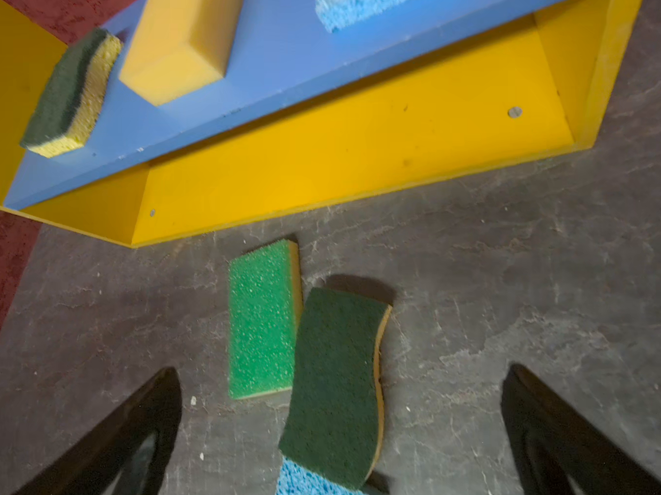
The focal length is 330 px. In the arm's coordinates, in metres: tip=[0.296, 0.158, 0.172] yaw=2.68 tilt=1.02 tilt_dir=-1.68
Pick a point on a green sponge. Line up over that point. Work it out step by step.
Green sponge: at (265, 296)
Going straight down, the gripper lands at: (452, 378)
Gap right in the image ~ -0.147 m
Gap up in the image ~ 0.061 m
Image right, in the arm's axes = (cos(yaw), sin(yaw)) = (cos(2.68), sin(2.68)) = (-0.895, 0.445)
Image up, in the arm's axes = (-sin(yaw), cos(yaw)) = (-0.445, -0.895)
Move = gap right * image right + gap up * image up = -0.147 * (-0.895, 0.445) + 0.061 * (-0.445, -0.895) = (0.104, -0.120) m
New position = tip + move = (0.296, 0.158) + (0.104, -0.120) = (0.400, 0.038) m
Length of the move = sqrt(0.104**2 + (-0.120)**2) = 0.159 m
Lined up to begin with (within 0.02 m)? 0.159 >= 0.02, so no
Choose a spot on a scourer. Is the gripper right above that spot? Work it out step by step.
Scourer: at (63, 120)
Going straight down, the gripper lands at: (452, 378)
Gap right in the image ~ -0.245 m
Gap up in the image ~ 0.178 m
Image right, in the arm's axes = (cos(yaw), sin(yaw)) = (cos(2.68), sin(2.68)) = (-0.895, 0.445)
Image up, in the arm's axes = (-sin(yaw), cos(yaw)) = (-0.445, -0.895)
Move = gap right * image right + gap up * image up = -0.245 * (-0.895, 0.445) + 0.178 * (-0.445, -0.895) = (0.140, -0.268) m
New position = tip + move = (0.296, 0.158) + (0.140, -0.268) = (0.436, -0.110) m
Length of the move = sqrt(0.140**2 + (-0.268)**2) = 0.302 m
Lined up (within 0.02 m)? 0.302 >= 0.02, so no
